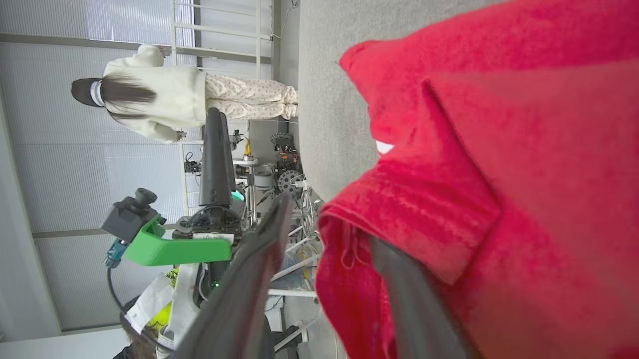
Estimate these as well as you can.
**the depth at the point at (237,289), in mm? No need to be exact. Format: JSON**
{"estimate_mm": 68}

